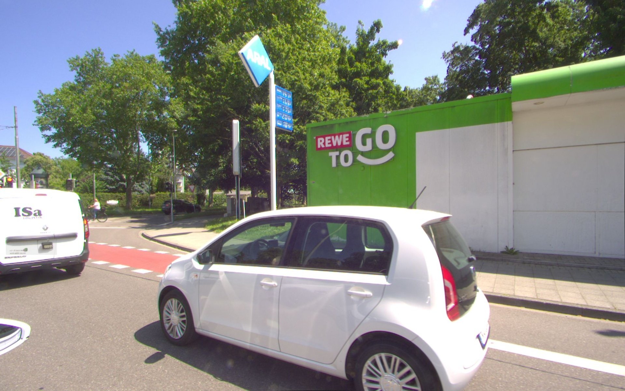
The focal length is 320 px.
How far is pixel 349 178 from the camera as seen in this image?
9922mm

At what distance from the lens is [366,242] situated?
3772 millimetres

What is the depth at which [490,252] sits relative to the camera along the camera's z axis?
790 centimetres

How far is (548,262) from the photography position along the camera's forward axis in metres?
6.83

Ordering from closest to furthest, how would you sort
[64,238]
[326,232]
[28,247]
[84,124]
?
[326,232] → [28,247] → [64,238] → [84,124]

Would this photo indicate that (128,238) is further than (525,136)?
Yes

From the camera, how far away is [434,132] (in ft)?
28.2

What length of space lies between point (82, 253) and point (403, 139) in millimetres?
8177

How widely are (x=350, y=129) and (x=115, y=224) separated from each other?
65.8 feet

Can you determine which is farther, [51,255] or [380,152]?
[380,152]

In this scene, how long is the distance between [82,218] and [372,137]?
295 inches

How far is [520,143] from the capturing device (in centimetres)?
771

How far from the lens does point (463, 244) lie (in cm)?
271

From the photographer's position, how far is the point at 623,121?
6737 mm

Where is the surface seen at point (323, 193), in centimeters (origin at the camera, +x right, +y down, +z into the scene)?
(35, -24, 1043)

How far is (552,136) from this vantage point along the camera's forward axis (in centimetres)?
739

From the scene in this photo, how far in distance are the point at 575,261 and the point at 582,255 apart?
19.9 inches

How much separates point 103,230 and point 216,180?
7365 millimetres

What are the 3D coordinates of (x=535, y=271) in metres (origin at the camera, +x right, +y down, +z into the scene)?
(4.49, 1.35, 6.44)

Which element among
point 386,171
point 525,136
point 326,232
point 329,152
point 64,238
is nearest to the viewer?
point 326,232

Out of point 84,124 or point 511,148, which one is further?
point 84,124

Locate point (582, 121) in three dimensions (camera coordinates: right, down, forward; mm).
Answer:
(6000, -1716, 7103)

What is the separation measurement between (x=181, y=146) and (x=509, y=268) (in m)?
43.7
